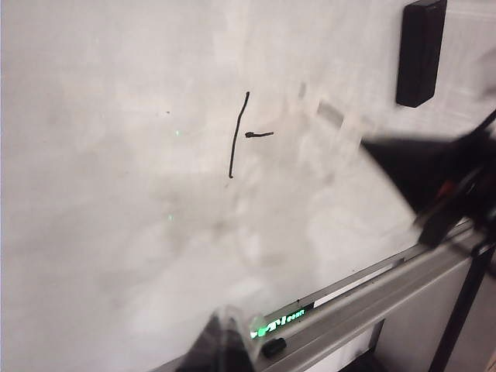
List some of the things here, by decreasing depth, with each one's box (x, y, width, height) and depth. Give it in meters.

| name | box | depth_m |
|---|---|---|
| black whiteboard eraser | [261, 338, 26, 20] | 0.485 |
| black whiteboard eraser | [396, 0, 51, 107] | 0.398 |
| whiteboard | [2, 0, 494, 372] | 0.301 |

